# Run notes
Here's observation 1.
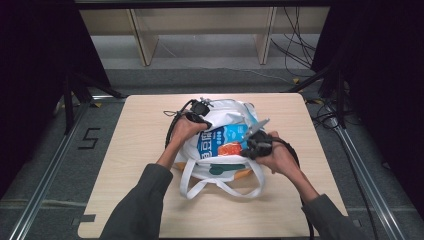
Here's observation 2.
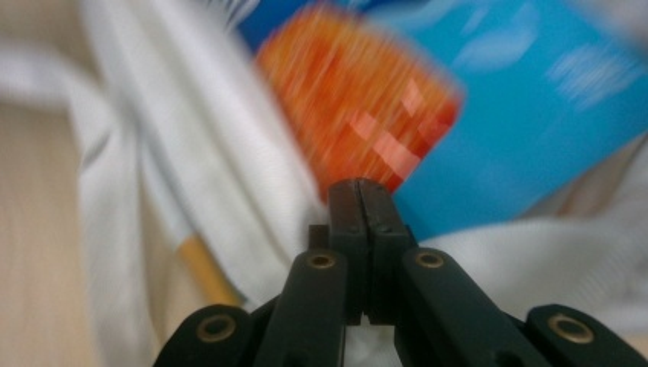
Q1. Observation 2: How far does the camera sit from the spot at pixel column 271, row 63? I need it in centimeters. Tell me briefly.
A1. Maybe 11.4 cm.

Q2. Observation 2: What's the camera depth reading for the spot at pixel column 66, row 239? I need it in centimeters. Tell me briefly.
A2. 18.3 cm from the camera.

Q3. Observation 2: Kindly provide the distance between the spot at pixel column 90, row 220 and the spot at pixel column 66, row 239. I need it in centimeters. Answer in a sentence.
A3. It's about 1.6 cm.

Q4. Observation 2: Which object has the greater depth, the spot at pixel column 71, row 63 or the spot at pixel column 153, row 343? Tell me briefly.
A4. The spot at pixel column 71, row 63, I'd say.

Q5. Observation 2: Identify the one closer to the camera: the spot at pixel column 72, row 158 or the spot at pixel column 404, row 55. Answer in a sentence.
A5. That would be the spot at pixel column 404, row 55.

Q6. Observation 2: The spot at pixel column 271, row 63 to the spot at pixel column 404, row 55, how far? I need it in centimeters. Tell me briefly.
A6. Just about 4.7 cm.

